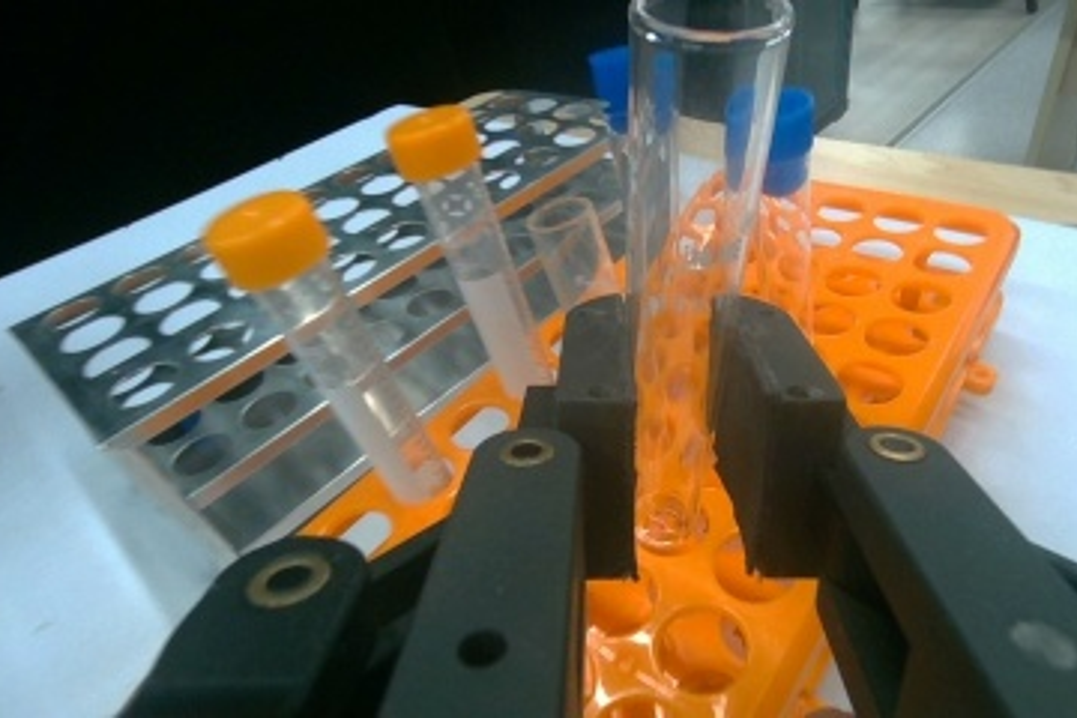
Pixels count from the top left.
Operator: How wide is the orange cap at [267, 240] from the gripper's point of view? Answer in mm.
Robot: 20
